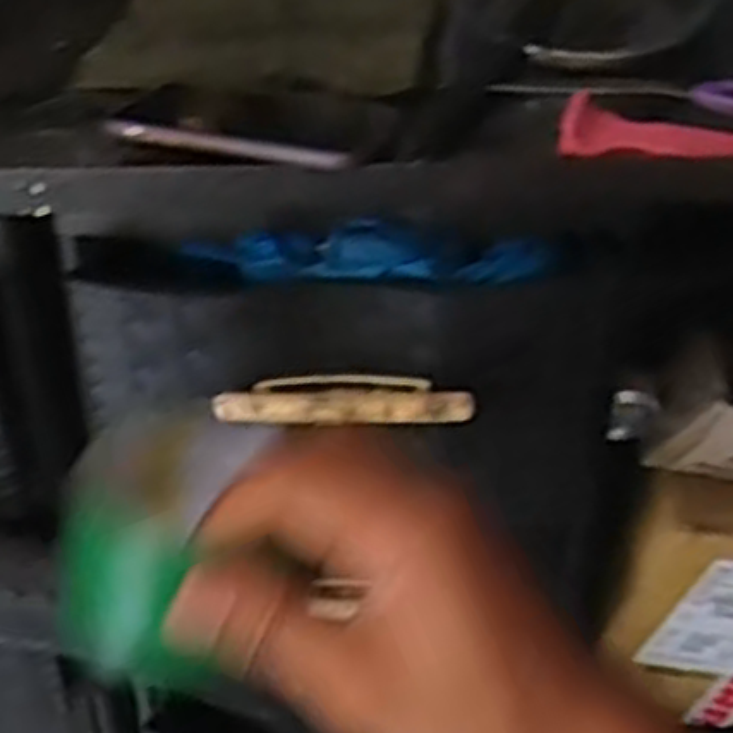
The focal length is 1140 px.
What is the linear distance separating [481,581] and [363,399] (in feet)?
0.916

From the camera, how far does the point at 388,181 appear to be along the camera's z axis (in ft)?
1.951

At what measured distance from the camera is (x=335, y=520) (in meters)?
0.343

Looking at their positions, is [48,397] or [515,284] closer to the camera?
[515,284]

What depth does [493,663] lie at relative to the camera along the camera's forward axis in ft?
1.113

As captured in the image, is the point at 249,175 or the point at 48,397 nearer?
the point at 249,175

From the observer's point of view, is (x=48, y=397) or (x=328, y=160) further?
(x=48, y=397)

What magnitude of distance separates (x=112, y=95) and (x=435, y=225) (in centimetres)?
20.7

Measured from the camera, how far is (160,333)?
624 millimetres

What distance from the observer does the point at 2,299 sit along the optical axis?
0.653 meters

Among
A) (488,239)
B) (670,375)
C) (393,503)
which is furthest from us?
(670,375)

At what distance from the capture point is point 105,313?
62.7 cm

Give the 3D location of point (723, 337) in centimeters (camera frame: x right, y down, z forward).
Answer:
(26.2, -2.2, 85.4)

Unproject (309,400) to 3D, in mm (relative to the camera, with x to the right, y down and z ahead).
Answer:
(-31, 18, 620)

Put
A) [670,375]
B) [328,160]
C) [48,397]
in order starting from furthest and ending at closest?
[670,375], [48,397], [328,160]

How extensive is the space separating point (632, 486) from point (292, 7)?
42.8cm

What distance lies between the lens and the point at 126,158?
1.996 feet

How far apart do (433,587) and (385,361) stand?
1.001 ft

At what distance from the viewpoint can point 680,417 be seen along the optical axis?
84.0 cm

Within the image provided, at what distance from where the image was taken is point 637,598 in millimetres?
895

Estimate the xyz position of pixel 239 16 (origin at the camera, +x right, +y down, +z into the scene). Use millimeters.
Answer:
(-88, -243, 778)

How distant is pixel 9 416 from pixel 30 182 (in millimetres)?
171

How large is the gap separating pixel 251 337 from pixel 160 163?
0.106 metres
